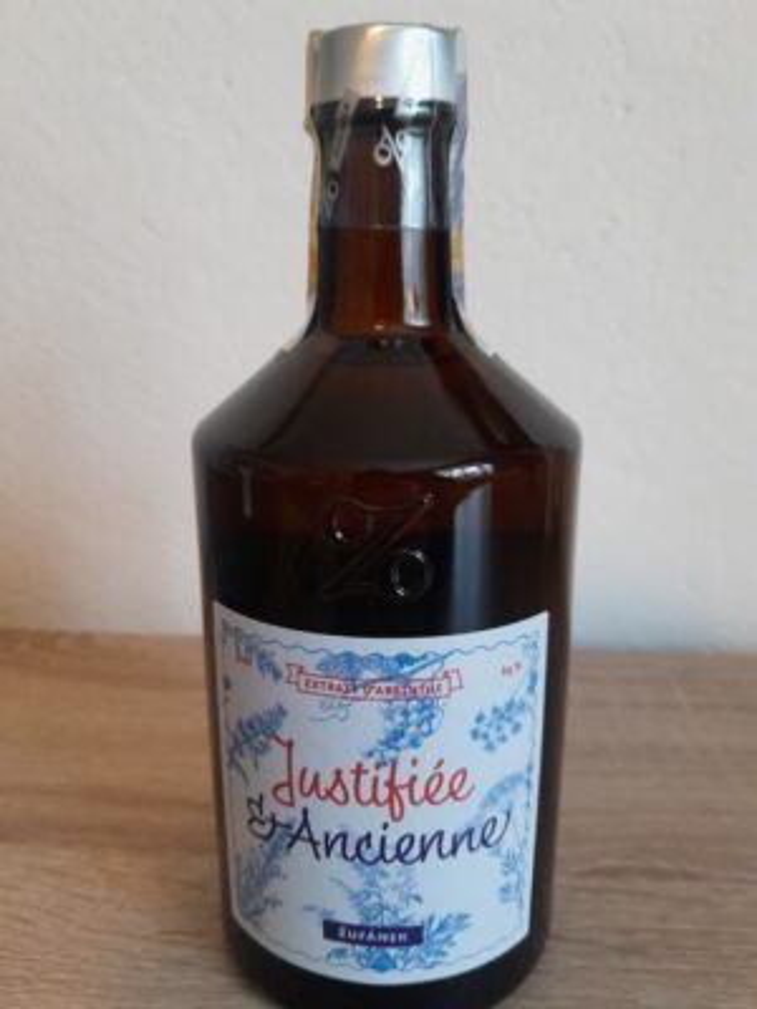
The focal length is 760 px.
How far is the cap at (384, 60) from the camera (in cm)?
15.3
